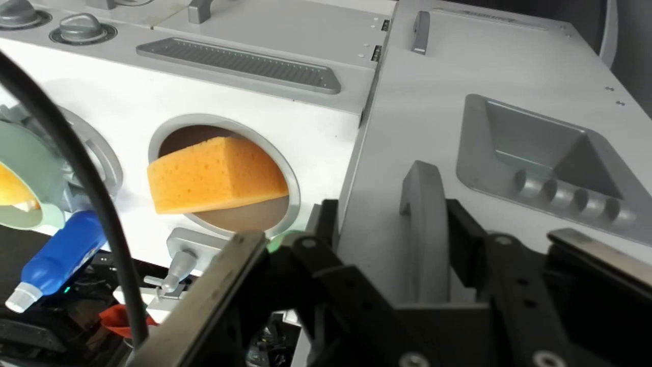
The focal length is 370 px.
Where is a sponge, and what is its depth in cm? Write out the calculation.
Pixel: (218, 175)
Endpoints: (150, 187), (275, 162)
Size in pixels = sqrt((275 - 150)**2 + (187 - 162)**2) = 127 px
Actual size ~ 11.8 cm
Distance = focal length * actual size / size in pixels = 370 * 11.8 / 127 = 34.4 cm
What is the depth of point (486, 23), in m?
0.534
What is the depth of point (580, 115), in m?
0.326
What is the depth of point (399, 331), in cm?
7.8
